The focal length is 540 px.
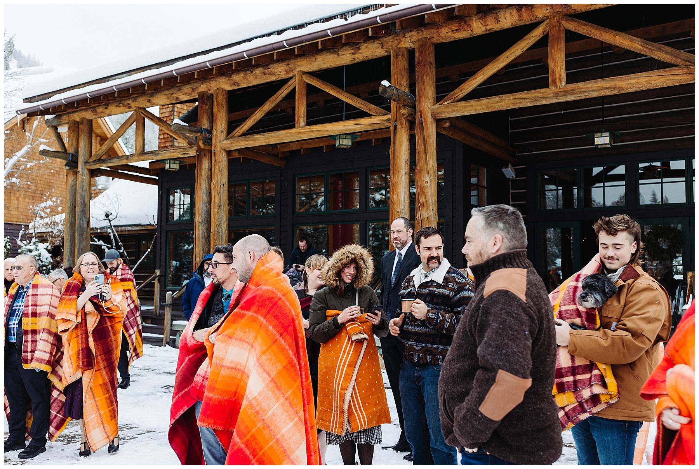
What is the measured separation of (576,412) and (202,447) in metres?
2.36

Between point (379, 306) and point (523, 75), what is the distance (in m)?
8.10

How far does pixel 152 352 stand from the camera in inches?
409

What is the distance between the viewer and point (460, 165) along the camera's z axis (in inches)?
404

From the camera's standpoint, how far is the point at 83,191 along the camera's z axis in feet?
37.9

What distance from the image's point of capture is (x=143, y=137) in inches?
425

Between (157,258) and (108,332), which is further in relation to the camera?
(157,258)

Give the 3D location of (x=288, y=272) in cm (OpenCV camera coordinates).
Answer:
(-89, 55, 793)

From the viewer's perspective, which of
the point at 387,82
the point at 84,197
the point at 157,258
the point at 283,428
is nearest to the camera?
the point at 283,428

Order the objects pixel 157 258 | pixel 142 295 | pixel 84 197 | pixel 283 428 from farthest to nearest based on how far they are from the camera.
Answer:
pixel 142 295 → pixel 157 258 → pixel 84 197 → pixel 283 428

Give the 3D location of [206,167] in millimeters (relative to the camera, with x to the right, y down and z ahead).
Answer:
(-2577, -1206, 9812)

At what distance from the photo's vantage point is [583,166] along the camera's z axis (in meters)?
10.8

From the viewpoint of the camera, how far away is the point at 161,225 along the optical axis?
15.4m

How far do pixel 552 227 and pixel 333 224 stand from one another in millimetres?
4679

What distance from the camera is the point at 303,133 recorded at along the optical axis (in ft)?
28.3

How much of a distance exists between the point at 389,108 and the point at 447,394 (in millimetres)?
9410

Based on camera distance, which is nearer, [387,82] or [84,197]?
[387,82]

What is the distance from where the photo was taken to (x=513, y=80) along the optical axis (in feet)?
35.3

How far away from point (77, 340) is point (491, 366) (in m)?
4.23

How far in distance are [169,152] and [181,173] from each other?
4848mm

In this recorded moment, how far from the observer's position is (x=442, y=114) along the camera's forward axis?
744cm

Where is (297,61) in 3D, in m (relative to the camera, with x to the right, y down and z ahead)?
(-0.82, -2.74, 8.64)
